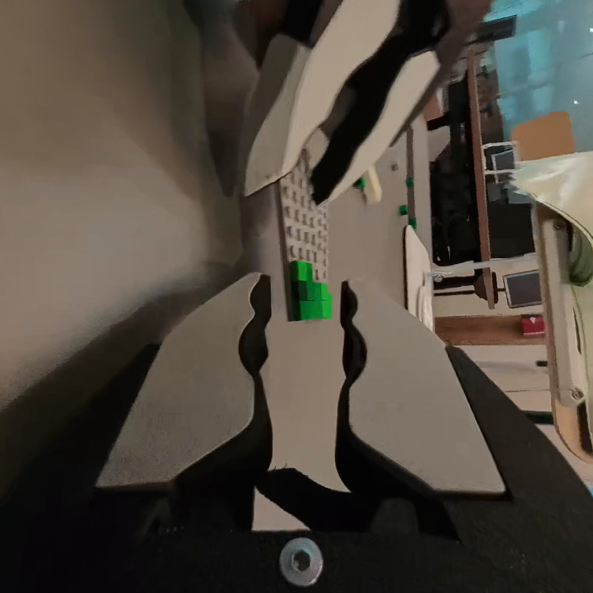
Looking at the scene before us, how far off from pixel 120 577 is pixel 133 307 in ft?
0.263

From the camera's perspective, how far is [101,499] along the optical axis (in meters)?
0.060

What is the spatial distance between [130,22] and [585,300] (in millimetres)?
470

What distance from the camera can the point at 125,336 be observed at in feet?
0.365

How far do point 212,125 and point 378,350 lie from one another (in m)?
0.119

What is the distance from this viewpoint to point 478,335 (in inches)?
92.13

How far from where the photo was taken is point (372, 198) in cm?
32.9

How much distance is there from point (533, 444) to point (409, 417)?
0.023m

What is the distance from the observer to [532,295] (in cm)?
259.8

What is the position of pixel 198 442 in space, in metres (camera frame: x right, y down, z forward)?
(-0.018, 0.028, 0.069)

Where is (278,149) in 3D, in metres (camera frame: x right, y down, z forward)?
(-0.007, -0.053, 0.136)

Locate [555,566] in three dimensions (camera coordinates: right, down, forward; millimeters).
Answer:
(37, 39, 51)

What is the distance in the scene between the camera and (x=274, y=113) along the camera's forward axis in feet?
0.417

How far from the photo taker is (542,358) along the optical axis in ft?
10.619

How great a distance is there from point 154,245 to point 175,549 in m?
0.096

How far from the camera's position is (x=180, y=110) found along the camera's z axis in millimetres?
140

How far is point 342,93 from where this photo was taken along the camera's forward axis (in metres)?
0.174
